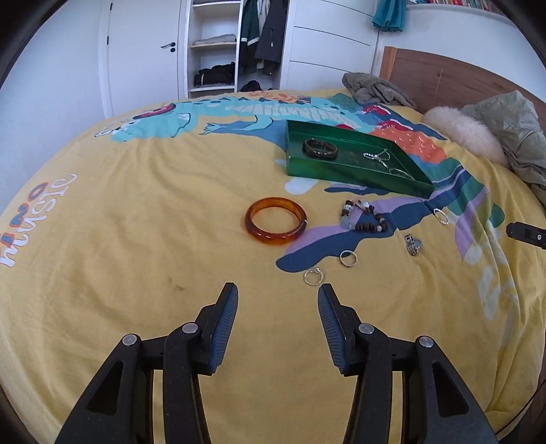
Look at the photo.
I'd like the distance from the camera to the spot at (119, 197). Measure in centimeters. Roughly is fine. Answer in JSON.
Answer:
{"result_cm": 26}
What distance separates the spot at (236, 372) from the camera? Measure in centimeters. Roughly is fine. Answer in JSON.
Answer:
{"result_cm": 14}
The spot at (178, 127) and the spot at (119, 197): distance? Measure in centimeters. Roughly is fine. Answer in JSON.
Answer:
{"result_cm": 31}
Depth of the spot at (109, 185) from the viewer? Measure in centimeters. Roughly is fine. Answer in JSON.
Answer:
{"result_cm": 28}
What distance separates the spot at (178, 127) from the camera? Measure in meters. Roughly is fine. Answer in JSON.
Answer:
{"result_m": 0.47}
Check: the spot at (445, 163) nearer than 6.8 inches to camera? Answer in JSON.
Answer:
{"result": false}
